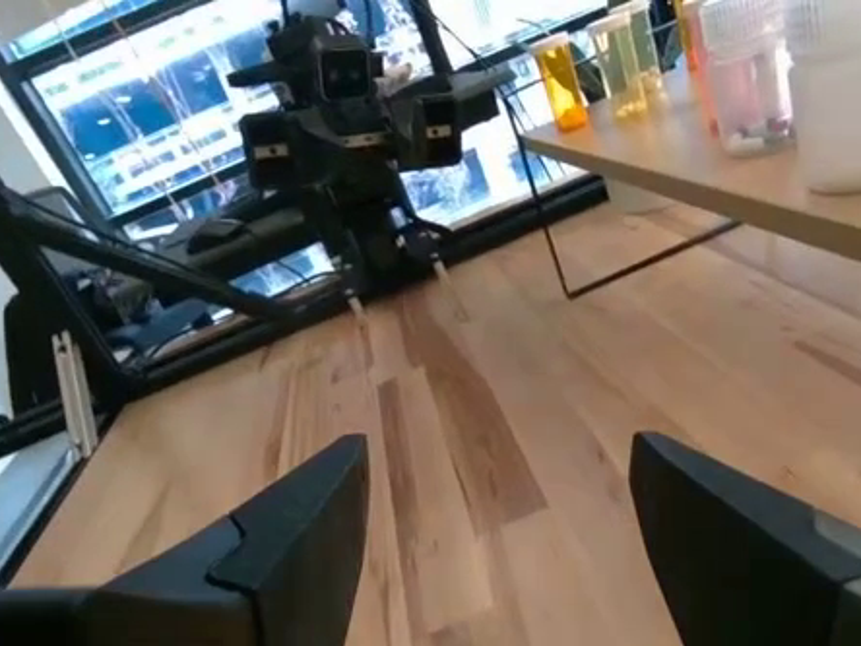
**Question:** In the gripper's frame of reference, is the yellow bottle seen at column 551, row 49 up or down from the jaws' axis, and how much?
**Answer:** up 100 millimetres

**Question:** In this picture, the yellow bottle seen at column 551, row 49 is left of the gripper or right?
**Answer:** right

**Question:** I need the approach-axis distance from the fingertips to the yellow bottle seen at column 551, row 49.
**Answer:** 391 millimetres

